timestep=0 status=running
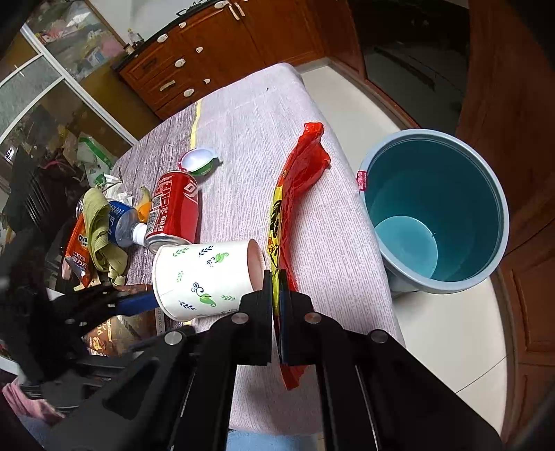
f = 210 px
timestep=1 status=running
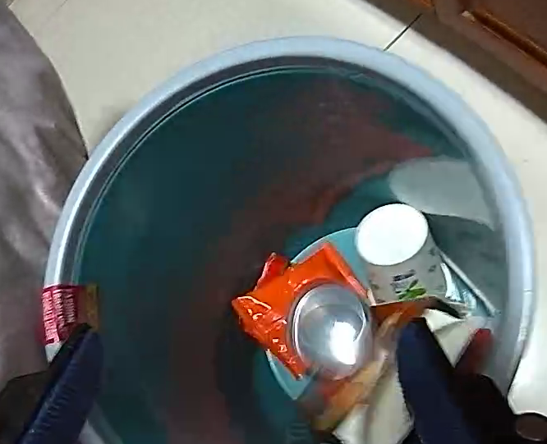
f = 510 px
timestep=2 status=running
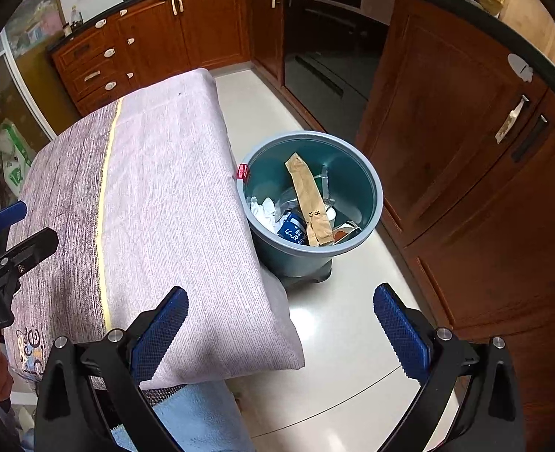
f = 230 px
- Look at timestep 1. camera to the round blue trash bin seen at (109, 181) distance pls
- 0.266 m.
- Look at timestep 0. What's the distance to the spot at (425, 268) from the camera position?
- 0.364 m.
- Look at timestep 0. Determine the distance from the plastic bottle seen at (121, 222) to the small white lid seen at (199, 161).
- 0.140 m.
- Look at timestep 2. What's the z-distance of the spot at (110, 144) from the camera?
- 0.323 m.
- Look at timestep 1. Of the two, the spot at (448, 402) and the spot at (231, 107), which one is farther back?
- The spot at (231, 107).
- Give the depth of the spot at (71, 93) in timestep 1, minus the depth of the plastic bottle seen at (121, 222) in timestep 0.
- 0.745 m.
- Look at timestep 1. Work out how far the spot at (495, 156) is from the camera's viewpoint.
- 0.182 m.
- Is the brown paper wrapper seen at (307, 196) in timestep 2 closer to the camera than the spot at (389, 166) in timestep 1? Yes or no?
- No.
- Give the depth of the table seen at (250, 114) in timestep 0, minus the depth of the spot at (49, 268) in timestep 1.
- 0.060 m.
